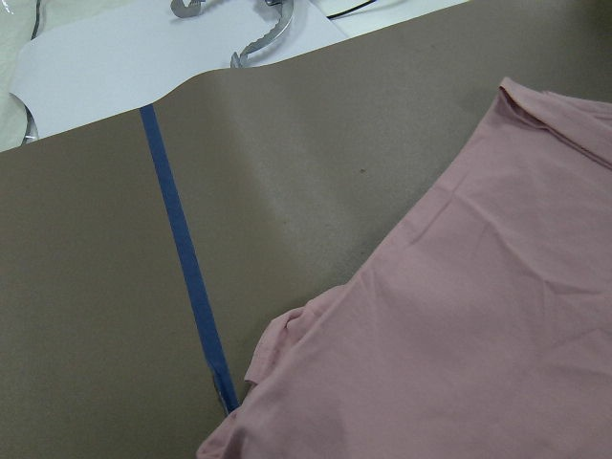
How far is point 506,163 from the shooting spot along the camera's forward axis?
0.922 feet

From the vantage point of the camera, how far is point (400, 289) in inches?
9.72

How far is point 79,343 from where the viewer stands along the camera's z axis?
0.807 feet

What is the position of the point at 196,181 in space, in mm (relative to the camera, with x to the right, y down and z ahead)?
(-72, -33, 291)

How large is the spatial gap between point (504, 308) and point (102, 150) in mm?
275

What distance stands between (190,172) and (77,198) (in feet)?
0.247

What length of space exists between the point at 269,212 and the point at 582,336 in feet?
0.604

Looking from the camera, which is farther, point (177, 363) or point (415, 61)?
point (415, 61)

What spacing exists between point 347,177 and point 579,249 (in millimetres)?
140

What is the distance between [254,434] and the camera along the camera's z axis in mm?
218

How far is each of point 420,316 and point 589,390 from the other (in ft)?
0.285

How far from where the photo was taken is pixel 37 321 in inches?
9.97

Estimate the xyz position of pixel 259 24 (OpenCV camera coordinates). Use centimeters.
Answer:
(-5.4, -23.8, 50.9)

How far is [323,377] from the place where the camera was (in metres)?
0.228

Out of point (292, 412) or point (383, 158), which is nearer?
point (292, 412)

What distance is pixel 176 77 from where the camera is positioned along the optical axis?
1.570 feet

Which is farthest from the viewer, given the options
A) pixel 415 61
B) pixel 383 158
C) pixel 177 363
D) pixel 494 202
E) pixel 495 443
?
pixel 415 61

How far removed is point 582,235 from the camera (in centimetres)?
25.3

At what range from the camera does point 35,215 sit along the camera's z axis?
0.287 m

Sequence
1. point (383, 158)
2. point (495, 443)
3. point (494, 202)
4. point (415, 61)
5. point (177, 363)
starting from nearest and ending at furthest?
point (495, 443)
point (177, 363)
point (494, 202)
point (383, 158)
point (415, 61)

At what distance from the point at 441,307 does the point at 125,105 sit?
1.266 ft

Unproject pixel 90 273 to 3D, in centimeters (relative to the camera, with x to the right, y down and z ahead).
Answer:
(-12.9, 2.5, 26.5)
